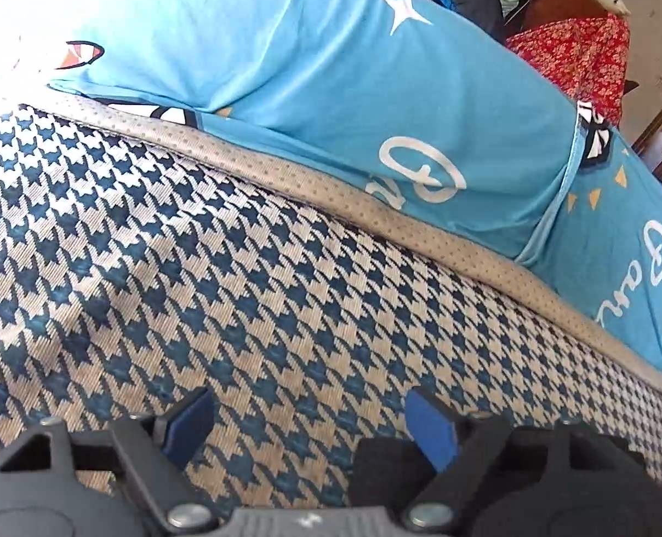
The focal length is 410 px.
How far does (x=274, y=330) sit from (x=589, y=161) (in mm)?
308

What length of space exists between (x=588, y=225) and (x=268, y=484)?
1.156 feet

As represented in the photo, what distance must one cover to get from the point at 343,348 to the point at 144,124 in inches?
8.31

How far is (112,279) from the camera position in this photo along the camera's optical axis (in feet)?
0.62

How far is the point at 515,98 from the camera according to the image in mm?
291

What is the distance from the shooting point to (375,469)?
0.551 ft

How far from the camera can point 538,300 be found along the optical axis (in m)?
0.34

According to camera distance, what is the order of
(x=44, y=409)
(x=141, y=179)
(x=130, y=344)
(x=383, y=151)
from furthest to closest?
(x=383, y=151)
(x=141, y=179)
(x=130, y=344)
(x=44, y=409)

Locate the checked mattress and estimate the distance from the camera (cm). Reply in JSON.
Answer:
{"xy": [92, 272], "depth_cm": 19.0}

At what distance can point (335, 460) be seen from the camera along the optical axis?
0.19 metres

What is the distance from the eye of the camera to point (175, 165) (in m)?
0.27

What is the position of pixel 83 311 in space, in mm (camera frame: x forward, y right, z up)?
(172, -120, -19)

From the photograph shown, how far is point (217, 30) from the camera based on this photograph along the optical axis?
0.27 metres

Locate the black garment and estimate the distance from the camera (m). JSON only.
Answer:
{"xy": [375, 472], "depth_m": 0.167}

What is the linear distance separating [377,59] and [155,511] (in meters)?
0.31

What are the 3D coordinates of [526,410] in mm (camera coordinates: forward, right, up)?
(268, 148, -103)

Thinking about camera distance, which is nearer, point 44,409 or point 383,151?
point 44,409

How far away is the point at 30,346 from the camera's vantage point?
0.489 feet

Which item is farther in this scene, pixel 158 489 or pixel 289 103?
pixel 289 103
